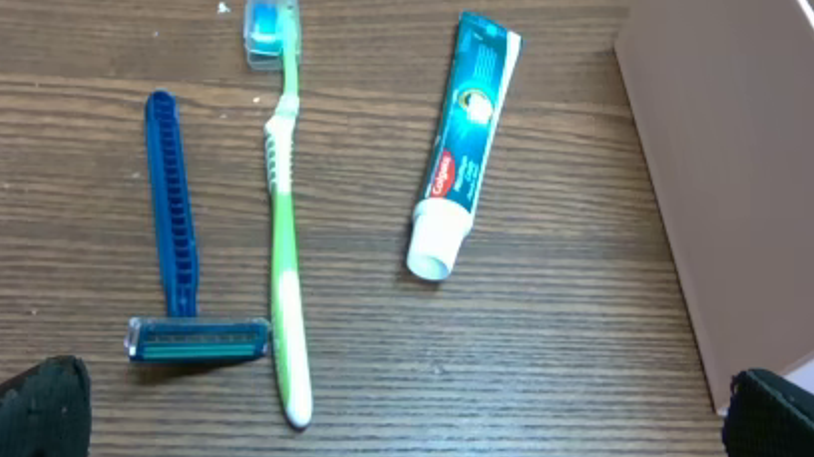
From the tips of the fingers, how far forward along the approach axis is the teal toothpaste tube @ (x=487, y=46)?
22 centimetres along the approach axis.
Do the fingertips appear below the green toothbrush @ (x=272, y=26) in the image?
Yes.
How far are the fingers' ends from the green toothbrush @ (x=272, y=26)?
roughly 22 centimetres
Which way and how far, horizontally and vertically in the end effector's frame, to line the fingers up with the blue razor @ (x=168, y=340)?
It's 7 centimetres to the left and 6 centimetres down in the gripper's frame.
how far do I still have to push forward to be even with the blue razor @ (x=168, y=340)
About 7 centimetres.
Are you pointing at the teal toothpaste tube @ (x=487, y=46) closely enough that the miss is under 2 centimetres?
no
